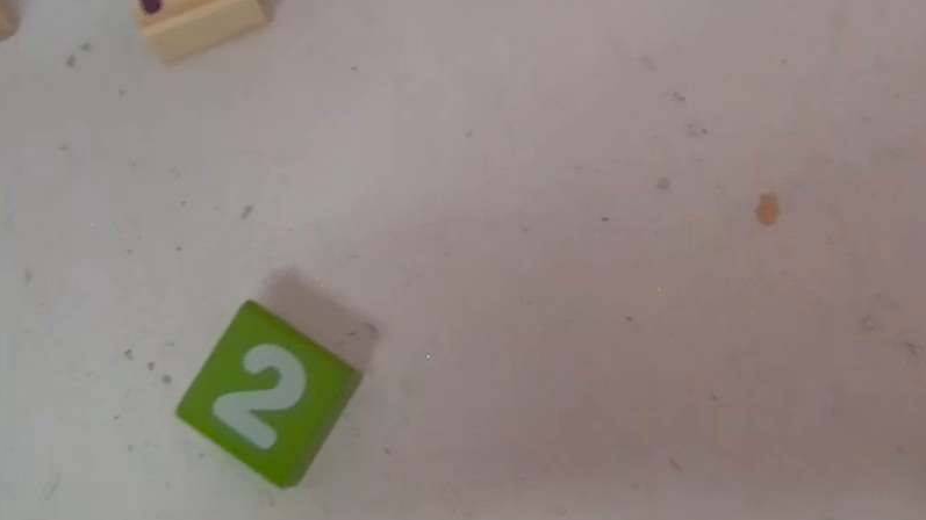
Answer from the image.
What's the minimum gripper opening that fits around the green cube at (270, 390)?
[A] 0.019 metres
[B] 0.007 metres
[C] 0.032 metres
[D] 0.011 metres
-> C
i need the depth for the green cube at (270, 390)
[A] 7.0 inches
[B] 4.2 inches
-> A
